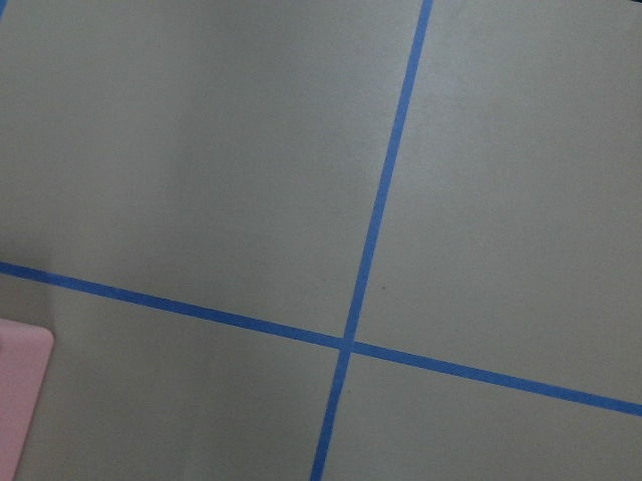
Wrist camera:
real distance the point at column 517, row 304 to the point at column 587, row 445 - 137 mm.
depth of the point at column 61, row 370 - 397 mm.
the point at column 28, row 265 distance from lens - 409 mm.
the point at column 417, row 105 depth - 447 mm.
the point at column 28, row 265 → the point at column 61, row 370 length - 98 mm.
